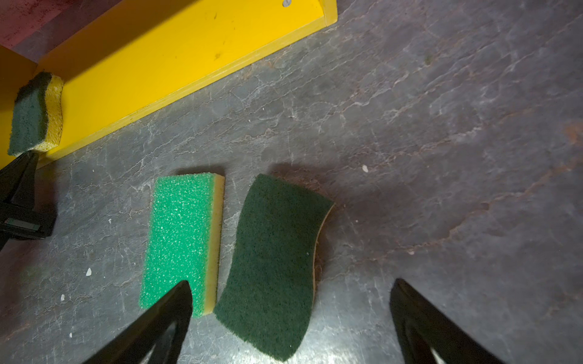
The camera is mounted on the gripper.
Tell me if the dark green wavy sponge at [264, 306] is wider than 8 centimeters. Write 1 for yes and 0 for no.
0
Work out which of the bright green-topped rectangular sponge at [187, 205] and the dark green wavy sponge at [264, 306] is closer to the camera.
the dark green wavy sponge
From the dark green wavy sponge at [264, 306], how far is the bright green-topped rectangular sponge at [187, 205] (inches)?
about 4.2 inches
